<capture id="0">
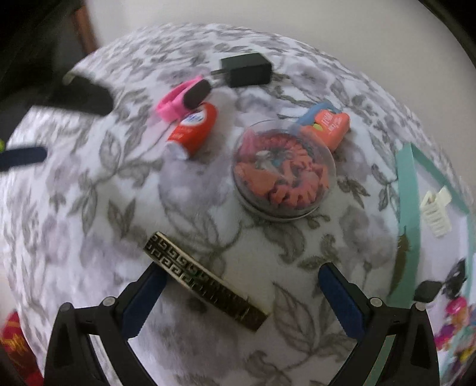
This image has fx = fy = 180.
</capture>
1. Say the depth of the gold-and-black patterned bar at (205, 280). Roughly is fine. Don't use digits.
nine centimetres
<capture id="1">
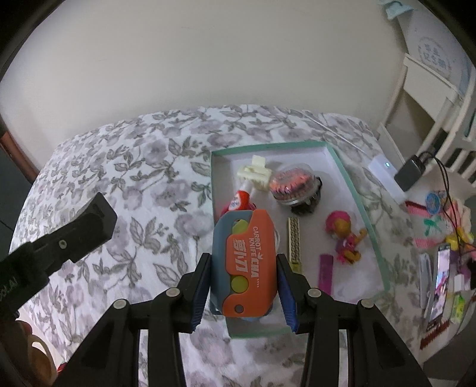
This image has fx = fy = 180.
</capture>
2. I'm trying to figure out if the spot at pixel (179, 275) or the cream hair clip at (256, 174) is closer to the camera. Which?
the spot at pixel (179, 275)
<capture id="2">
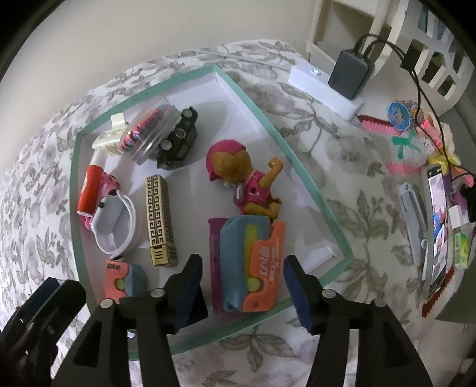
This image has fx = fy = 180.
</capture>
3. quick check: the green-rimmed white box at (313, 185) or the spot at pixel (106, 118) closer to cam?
the green-rimmed white box at (313, 185)
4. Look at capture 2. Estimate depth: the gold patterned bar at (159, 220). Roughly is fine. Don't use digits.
fourteen centimetres
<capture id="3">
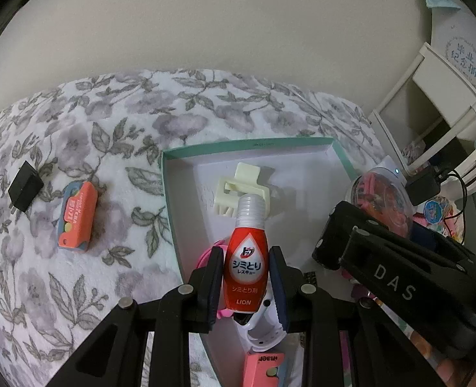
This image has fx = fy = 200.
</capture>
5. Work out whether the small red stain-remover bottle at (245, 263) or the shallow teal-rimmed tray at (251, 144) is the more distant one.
the shallow teal-rimmed tray
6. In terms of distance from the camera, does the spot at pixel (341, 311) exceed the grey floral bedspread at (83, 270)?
no
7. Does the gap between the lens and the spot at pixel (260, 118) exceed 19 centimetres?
yes
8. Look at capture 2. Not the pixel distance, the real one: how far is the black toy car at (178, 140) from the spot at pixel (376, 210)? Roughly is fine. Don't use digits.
twenty-three centimetres
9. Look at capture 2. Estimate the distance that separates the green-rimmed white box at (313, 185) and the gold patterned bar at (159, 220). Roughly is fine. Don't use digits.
thirteen centimetres
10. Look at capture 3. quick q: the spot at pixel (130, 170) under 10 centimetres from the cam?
no
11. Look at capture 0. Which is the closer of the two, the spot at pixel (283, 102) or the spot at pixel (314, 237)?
the spot at pixel (314, 237)
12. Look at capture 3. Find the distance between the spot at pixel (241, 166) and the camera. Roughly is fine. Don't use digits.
twenty centimetres
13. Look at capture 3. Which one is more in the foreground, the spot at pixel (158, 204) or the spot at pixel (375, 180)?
the spot at pixel (375, 180)
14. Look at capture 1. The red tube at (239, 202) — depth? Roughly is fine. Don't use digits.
twenty-six centimetres
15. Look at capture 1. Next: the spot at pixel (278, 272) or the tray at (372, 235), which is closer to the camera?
the spot at pixel (278, 272)
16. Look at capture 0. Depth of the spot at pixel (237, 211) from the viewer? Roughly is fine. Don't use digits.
twelve centimetres
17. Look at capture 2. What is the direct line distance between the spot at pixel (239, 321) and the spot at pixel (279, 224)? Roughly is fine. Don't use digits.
nine centimetres
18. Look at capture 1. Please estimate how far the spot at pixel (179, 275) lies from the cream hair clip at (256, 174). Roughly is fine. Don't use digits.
nineteen centimetres
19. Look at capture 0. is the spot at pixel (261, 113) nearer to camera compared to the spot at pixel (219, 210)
no
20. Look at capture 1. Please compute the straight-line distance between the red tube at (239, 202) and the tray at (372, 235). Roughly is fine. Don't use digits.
twenty-one centimetres
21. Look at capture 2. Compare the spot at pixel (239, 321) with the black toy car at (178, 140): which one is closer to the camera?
the spot at pixel (239, 321)
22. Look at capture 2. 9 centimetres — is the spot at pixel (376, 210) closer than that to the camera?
no
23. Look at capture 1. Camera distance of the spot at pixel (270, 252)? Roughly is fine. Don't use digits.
eleven centimetres
